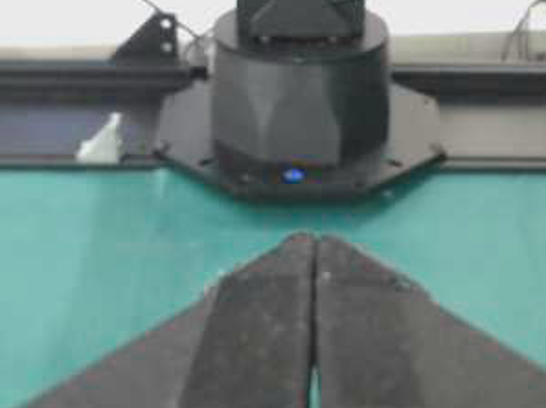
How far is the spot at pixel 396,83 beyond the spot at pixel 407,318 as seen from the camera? The spot at pixel 396,83 is farther by 850 mm.
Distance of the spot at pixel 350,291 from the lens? Roughly 127 mm from the viewpoint.
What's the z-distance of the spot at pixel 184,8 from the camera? Approximately 1137 mm.
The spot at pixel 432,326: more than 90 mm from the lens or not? yep
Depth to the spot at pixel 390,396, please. Its depth is about 100 mm.
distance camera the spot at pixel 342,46 About 794 mm from the camera.
